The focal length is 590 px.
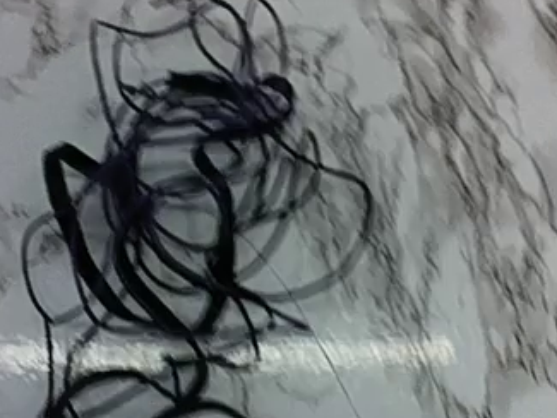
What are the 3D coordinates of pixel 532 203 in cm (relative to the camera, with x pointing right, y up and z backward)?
(11.9, 0.4, -26.2)

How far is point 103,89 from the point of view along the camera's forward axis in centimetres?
24.4

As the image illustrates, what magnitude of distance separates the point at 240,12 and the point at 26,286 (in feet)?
0.501

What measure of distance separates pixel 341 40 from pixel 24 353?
7.63 inches

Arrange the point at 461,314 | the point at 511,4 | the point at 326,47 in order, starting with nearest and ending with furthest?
the point at 461,314 < the point at 326,47 < the point at 511,4

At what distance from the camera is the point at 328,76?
262 mm

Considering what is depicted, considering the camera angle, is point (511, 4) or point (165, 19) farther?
point (511, 4)

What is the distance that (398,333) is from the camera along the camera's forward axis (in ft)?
0.775

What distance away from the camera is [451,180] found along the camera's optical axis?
0.258 m

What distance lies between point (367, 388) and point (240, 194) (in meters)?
0.094

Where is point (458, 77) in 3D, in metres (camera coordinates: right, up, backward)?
(0.086, 0.064, -0.273)

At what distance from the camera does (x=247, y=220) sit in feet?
0.783

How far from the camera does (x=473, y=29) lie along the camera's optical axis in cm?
28.3

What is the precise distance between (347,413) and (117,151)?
14.1cm

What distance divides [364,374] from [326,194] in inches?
2.98

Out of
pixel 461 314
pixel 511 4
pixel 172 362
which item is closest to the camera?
pixel 172 362

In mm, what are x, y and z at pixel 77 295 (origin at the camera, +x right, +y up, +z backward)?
(-78, -33, -220)

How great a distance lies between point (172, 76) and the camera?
0.819 ft

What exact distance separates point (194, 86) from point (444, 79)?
117 mm

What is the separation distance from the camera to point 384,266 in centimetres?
24.3

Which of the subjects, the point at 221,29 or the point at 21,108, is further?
the point at 221,29

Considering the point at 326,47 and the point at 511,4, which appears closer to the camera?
the point at 326,47

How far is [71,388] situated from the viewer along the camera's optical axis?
0.211 metres
